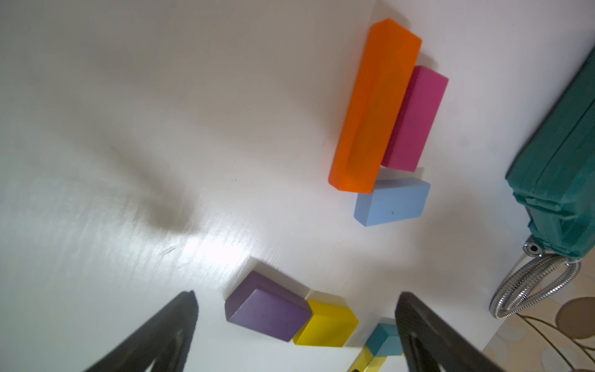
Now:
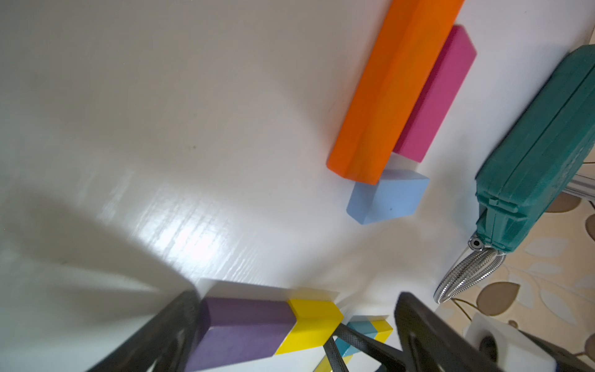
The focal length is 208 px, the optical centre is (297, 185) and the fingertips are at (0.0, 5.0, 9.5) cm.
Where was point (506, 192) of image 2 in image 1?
[539, 190]
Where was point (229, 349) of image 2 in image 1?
[263, 316]
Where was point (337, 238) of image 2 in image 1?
[349, 241]
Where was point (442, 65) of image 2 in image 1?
[412, 97]
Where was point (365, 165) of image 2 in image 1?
[357, 178]
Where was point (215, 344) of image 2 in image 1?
[254, 307]
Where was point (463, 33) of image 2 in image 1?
[426, 69]
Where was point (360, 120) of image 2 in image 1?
[347, 147]
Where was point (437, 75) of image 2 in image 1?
[410, 105]
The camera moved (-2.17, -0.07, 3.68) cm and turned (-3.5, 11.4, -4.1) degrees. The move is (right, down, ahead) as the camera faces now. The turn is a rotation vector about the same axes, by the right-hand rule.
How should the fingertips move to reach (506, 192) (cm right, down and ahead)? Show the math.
In image 1: (539, 190)
Lens distortion: small
With the camera's turn undone = (539, 190) rotated by (3.5, -11.4, 4.1) degrees = (458, 190)
Shift in x = 458 − 506 = -48 px
Pixels from centre = 458 − 297 = 161 px
Depth = (focal length × move right − pixels from centre × move ahead) / shift = (208 × (-2.17) − 161 × 3.68) / (-48) = (-451.36 − 592.48) / (-48) = -1043.84 / (-48) = 21.7 cm
Right of the camera = (x − centre x) × depth / focal length = (506 − 297) × 21.7 / 208 = 21.8 cm
Down from the camera = (y − centre y) × depth / focal length = (192 − 185) × 21.7 / 208 = 0.7 cm
From the fingertips = (right, down, depth) − fingertips = (21.8, 0.7, 21.7) − (0.0, 5.0, 9.5) = (21.8, -4.3, 12.2) cm
Would closing now pinch that exact spot? no
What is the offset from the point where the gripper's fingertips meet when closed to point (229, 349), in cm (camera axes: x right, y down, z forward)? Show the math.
In image 1: (263, 316)
Lens distortion: small
With the camera's turn undone = (263, 316) rotated by (3.5, -11.4, 4.1) degrees = (211, 302)
Shift in y = 302 − 349 = -47 px
Pixels from centre = 302 − 185 = 117 px
Depth = (focal length × move down − pixels from centre × move ahead) / shift = (208 × (-0.07) − 117 × 3.68) / (-47) = (-14.56 − 430.56) / (-47) = -445.12 / (-47) = 9.5 cm
Right of the camera ≈ -3.1 cm
Down from the camera ≈ 7.0 cm
From the fingertips = (right, down, depth) − fingertips = (-3.1, 7.0, 9.5) − (0.0, 5.0, 9.5) = (-3.1, 2.0, 0.0) cm
Would closing now pinch that exact spot? maybe
